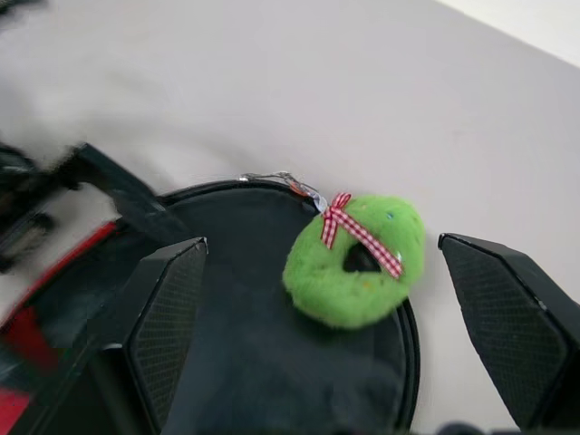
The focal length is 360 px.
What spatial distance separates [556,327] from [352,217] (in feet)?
0.41

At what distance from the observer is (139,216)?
183mm

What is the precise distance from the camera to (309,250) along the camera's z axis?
6.91 inches

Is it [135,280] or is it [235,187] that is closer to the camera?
[135,280]

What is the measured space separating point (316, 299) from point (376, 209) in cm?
5.6

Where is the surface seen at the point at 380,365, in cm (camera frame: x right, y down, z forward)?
(4.5, 7.2, 17.1)

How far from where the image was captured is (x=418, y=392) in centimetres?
17.0

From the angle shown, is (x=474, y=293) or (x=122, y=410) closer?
(x=122, y=410)

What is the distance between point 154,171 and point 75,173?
0.04 metres

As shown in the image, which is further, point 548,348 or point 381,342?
point 381,342

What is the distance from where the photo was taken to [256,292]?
18.5 cm

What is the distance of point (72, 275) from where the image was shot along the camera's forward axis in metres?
0.17

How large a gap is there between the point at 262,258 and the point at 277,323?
0.04m

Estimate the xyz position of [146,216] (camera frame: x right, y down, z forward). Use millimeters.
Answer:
(-72, 0, 183)

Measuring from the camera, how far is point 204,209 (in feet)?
0.66

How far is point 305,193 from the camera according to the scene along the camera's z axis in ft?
0.69

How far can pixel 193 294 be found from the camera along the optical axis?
3.72 inches
